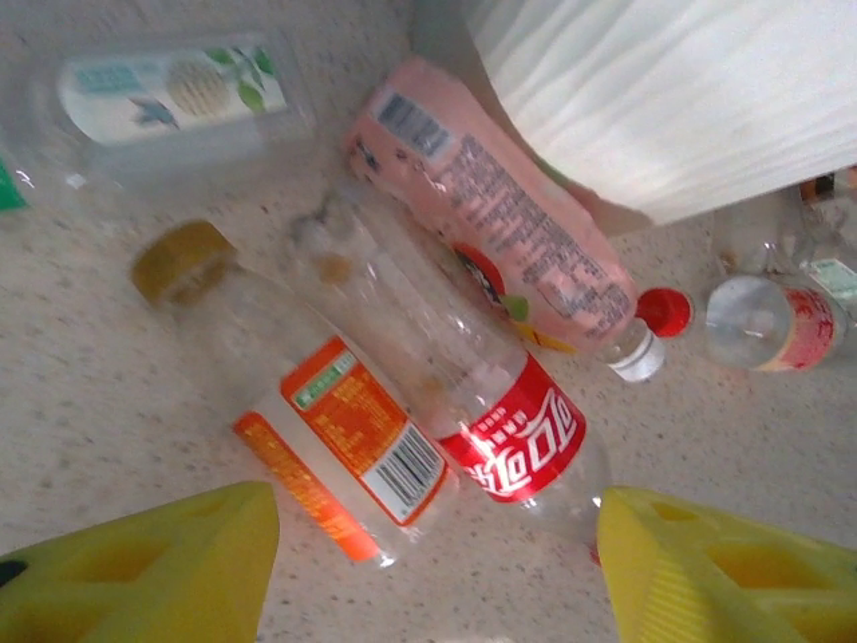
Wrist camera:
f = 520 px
Suppose a tracker confused the two and placed the orange-label bottle at pixel (340, 456) at the pink bottle at pixel (496, 241)'s location. In the image, is its error toward the right or left? Return JSON.
Answer:
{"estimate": "right"}
Tracing a straight line with your finger from the pink bottle at pixel (496, 241) toward the orange-label bottle at pixel (340, 456), do you move left or right? Return JSON.
Answer:
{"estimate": "left"}
